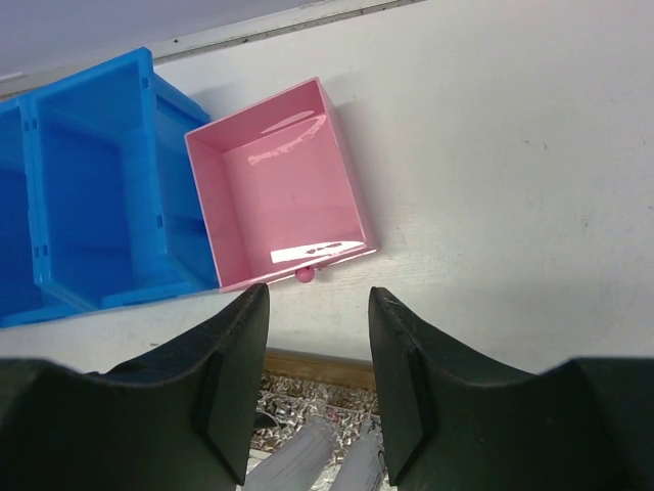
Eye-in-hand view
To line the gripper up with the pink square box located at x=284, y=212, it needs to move 41 mm to the left.
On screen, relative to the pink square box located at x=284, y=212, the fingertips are lower.
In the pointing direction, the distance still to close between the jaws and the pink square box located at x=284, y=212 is 232 mm.
